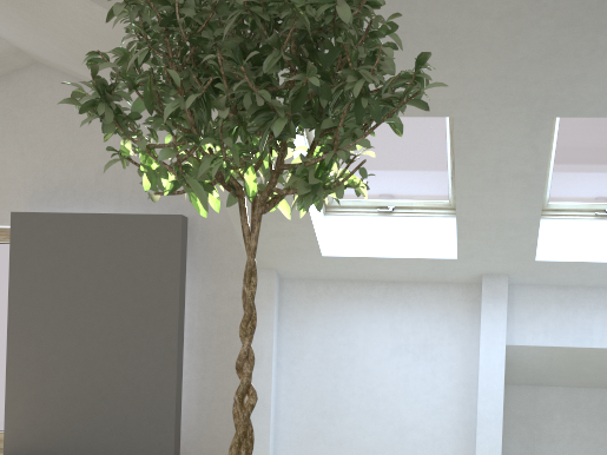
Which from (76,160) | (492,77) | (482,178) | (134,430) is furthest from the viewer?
(76,160)

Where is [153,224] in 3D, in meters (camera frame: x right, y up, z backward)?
(-1.33, 0.02, -9.45)

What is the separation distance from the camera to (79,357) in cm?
942

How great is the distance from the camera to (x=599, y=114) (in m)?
6.25

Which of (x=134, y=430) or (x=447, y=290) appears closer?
(x=447, y=290)

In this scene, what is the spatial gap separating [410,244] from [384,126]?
1182 millimetres

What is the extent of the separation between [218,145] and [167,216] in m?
7.26

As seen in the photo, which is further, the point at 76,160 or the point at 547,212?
the point at 76,160

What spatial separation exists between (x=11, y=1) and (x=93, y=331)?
328 cm

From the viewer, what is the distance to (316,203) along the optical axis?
7.78ft

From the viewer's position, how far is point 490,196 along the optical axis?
717 cm

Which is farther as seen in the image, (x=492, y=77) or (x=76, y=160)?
(x=76, y=160)

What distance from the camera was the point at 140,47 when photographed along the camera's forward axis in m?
2.32

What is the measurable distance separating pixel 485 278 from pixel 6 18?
13.4 ft

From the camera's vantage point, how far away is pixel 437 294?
27.6 feet

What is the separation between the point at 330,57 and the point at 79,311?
765 centimetres

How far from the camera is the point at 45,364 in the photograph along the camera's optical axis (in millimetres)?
9465

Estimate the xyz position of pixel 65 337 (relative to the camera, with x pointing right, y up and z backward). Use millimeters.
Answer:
(-2148, -995, -9467)

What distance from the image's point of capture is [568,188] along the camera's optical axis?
7708mm

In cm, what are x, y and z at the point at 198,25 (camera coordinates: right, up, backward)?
(-25, 47, -257)

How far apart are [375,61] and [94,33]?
5.04 meters

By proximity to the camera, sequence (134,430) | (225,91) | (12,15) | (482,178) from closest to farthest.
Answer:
1. (225,91)
2. (482,178)
3. (12,15)
4. (134,430)

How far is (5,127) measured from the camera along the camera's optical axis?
1016 cm
